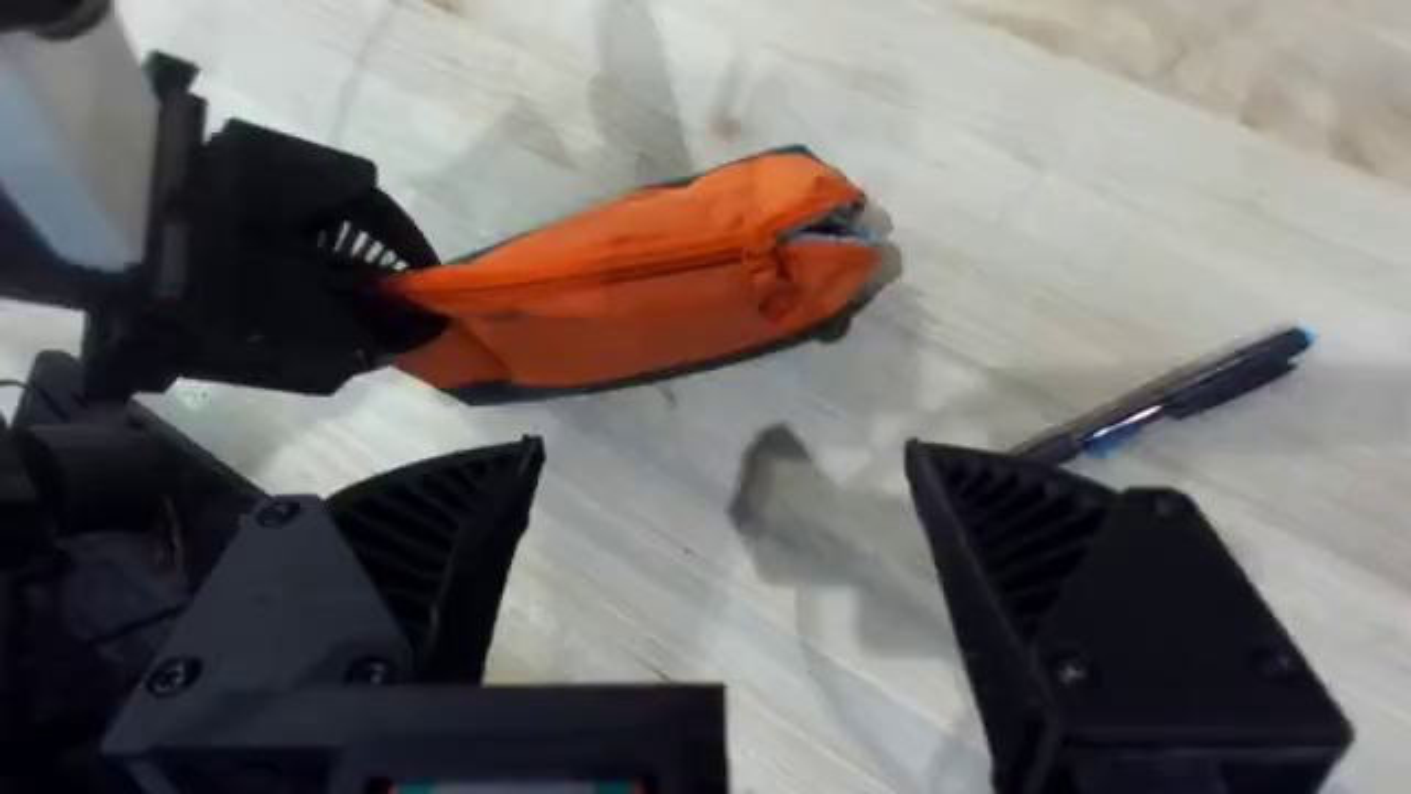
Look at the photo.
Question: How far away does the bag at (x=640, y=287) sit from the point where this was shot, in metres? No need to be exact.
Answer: Its depth is about 0.31 metres.

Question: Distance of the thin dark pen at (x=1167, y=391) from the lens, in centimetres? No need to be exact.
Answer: Roughly 32 centimetres from the viewpoint.

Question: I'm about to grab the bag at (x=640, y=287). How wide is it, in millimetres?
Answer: 78 millimetres, roughly.

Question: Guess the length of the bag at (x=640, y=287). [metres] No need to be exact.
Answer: It measures roughly 0.20 metres.

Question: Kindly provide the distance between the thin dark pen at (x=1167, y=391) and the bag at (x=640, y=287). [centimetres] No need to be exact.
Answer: Straight line: 21 centimetres.

